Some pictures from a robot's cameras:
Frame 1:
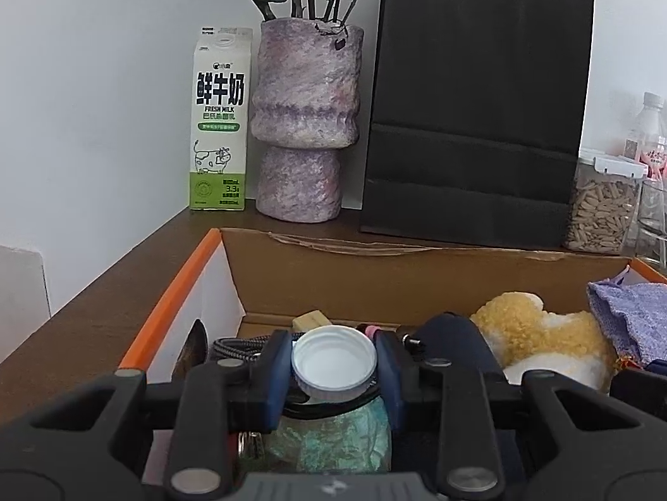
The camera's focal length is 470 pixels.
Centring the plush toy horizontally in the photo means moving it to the left.
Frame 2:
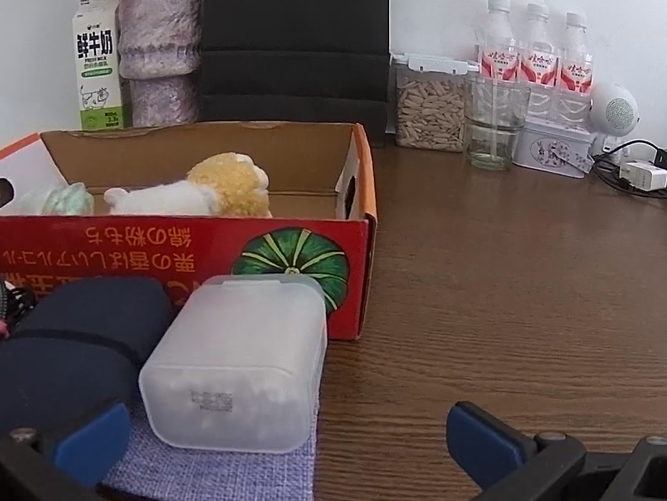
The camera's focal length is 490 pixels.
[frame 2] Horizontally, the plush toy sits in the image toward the left.
